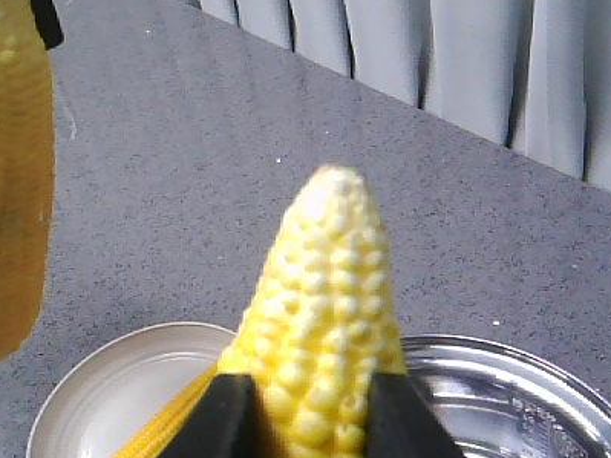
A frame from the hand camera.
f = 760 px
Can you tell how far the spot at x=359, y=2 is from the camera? approximately 85.8 centimetres
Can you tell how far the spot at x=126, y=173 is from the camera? approximately 89.4 centimetres
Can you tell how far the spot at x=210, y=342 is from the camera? approximately 64.5 centimetres
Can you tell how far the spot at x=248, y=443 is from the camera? approximately 9.2 centimetres
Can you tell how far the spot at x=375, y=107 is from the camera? approximately 90.2 centimetres
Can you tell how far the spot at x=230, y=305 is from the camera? approximately 69.7 centimetres
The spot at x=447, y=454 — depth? approximately 8.6 centimetres
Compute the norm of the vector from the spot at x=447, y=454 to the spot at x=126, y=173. approximately 84.4 centimetres
